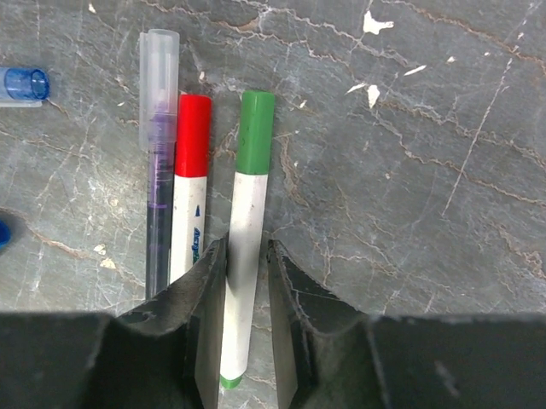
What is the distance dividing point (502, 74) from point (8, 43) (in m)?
0.189

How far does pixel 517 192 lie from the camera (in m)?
0.148

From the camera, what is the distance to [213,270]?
10.6 centimetres

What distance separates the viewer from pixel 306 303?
0.083 metres

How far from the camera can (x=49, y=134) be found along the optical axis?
144 mm

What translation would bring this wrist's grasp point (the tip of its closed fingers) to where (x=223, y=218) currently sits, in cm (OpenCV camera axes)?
(-1.0, -1.1, 0.2)

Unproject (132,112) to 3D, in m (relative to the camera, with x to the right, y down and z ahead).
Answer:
(-0.056, -0.037, 0.143)

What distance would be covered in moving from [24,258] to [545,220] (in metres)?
0.217

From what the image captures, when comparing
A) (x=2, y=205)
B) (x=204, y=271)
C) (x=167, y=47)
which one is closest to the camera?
(x=204, y=271)

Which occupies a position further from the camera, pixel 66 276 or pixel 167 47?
pixel 66 276

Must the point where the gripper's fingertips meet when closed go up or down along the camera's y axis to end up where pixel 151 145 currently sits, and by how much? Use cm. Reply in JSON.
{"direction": "up", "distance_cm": 4.0}

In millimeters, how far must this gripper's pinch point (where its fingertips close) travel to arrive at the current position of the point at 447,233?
80

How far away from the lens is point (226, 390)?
166 millimetres

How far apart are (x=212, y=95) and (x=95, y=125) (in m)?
0.049

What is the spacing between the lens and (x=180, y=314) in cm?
7.4

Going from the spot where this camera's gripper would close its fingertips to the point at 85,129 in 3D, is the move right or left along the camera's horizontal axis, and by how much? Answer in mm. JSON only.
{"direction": "left", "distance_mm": 65}

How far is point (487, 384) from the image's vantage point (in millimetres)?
31

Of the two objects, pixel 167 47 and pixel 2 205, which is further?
pixel 2 205

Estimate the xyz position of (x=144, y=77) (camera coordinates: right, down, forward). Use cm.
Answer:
(-4.8, -4.7, 13.5)

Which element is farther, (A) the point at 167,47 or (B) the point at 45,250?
(B) the point at 45,250

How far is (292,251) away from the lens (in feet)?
0.503

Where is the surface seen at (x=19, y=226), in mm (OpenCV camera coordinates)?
(-110, 9, 152)

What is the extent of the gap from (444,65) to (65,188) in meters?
0.157

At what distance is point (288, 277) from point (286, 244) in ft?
0.169

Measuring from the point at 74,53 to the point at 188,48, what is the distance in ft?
0.148

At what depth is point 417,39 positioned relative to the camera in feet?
0.450

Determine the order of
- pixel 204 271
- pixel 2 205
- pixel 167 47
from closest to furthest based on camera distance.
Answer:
1. pixel 204 271
2. pixel 167 47
3. pixel 2 205
